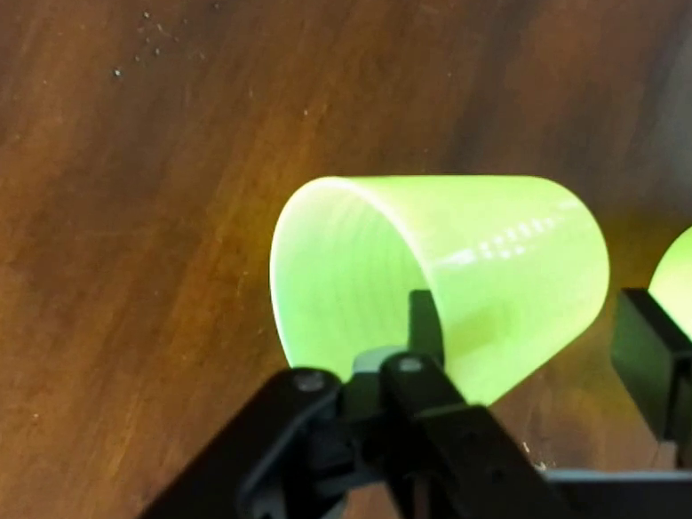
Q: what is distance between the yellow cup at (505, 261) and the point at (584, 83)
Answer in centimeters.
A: 13.5 centimetres
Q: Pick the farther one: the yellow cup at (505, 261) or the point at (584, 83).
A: the point at (584, 83)
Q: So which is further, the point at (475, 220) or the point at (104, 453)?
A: the point at (104, 453)
